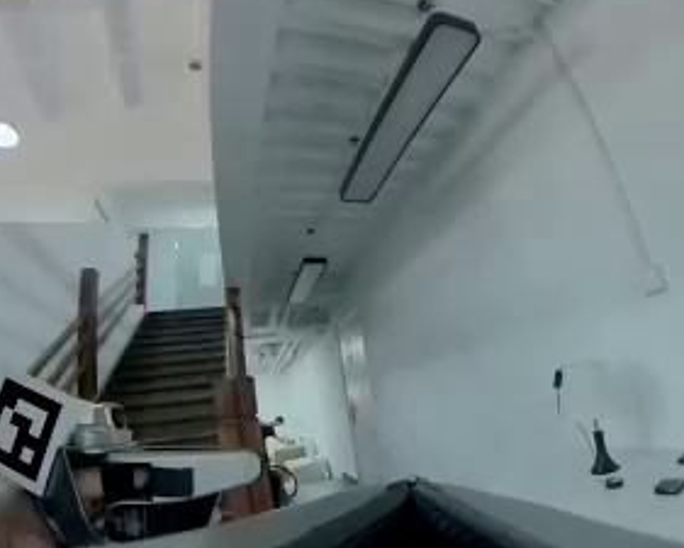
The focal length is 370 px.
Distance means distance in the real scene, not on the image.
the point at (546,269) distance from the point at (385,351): 2.2 meters
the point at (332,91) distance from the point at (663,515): 2.2 meters
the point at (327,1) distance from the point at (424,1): 0.4 meters
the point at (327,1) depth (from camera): 1.4 meters
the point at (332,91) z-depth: 1.9 meters
